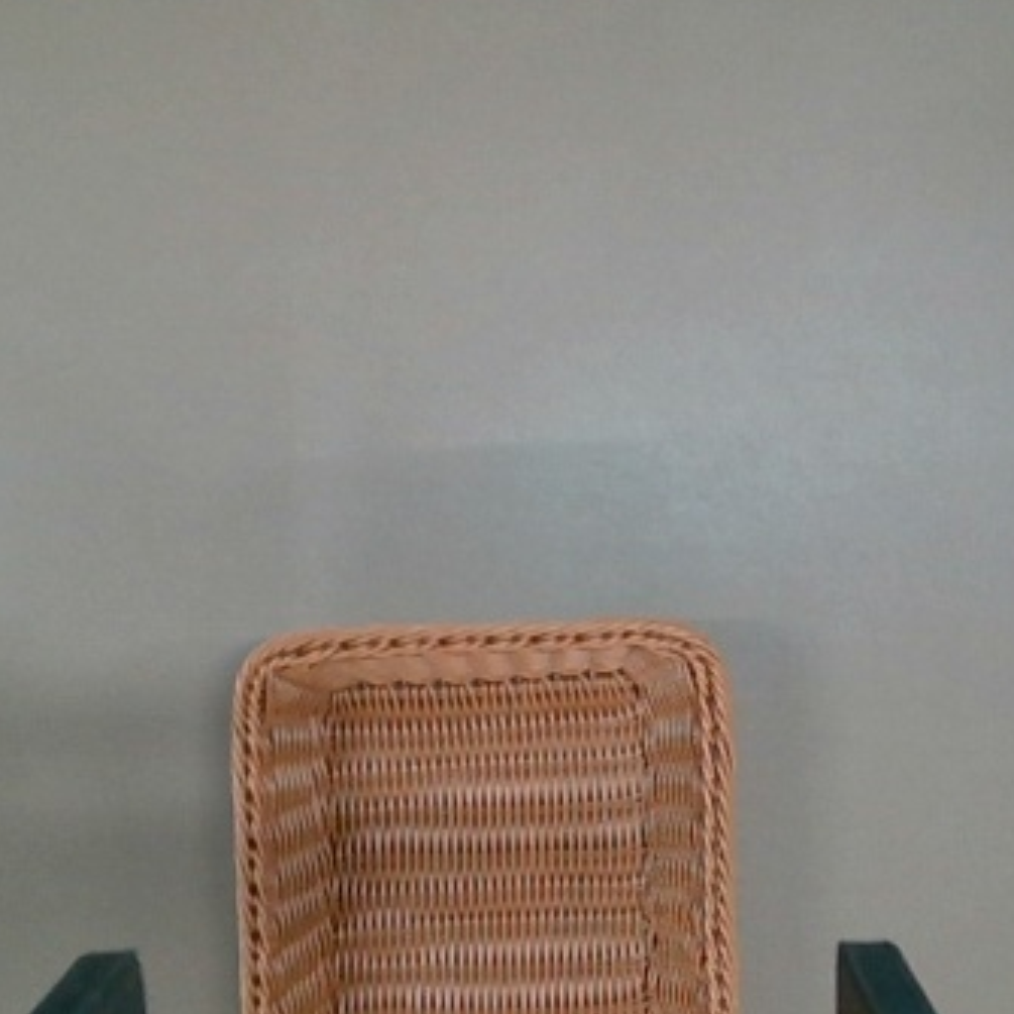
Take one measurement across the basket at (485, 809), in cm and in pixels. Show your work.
True span ≈ 23.9 cm
Opposite edges: (248, 952), (732, 939)
Span in pixels = √((732 - 248)² + (952 - 939)²) = 484 px
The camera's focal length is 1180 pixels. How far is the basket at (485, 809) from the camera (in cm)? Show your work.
Distance from the camera = focal length · true span / span in pixels = 1180 · 23.9 / 484 = 58.3 cm
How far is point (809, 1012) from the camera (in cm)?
63.7
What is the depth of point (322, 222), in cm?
63.3
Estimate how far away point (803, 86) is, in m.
0.641
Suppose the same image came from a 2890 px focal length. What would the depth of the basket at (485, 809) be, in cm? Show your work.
Distance from the camera = focal length · true span / span in pixels = 2890 · 23.9 / 484 = 142.7 cm
